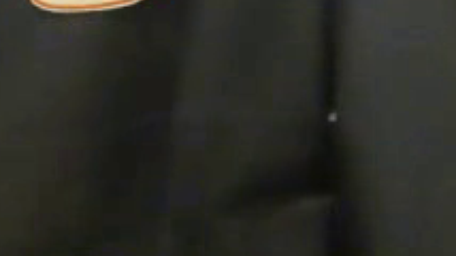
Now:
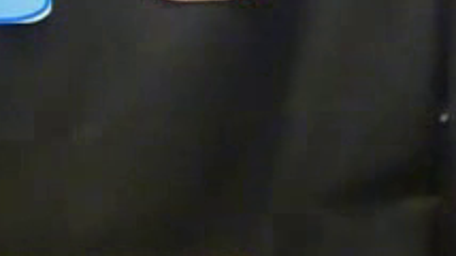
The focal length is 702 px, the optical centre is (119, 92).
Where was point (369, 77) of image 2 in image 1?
[256, 82]
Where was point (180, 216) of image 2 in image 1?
[76, 228]
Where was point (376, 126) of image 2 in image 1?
[265, 130]
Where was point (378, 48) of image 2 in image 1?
[264, 52]
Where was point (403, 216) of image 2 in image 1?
[299, 217]
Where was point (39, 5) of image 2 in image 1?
out of view
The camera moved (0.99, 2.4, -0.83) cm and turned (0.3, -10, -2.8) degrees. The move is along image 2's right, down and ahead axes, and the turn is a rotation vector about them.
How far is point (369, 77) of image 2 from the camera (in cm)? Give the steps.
Same point in image 1: (256, 82)
Lens distortion: too large to triangulate
Depth by eye ≈ 86.2 cm
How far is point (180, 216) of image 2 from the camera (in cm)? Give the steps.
Same point in image 1: (76, 228)
Lens distortion: too large to triangulate
Depth by eye ≈ 92.7 cm
